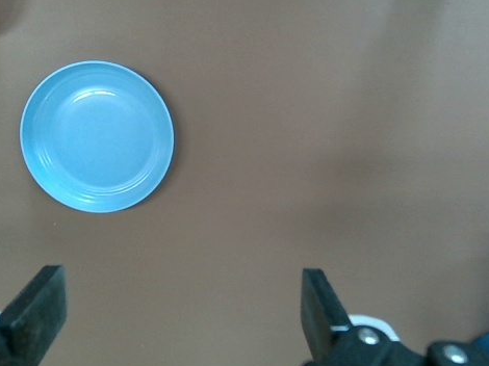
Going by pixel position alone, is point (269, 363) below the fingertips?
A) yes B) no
A)

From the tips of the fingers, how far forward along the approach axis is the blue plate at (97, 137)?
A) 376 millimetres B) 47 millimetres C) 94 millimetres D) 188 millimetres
A)

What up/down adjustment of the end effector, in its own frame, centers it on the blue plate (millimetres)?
up 8 millimetres

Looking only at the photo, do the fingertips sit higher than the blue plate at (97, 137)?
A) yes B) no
B)

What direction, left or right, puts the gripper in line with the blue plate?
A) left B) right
A)

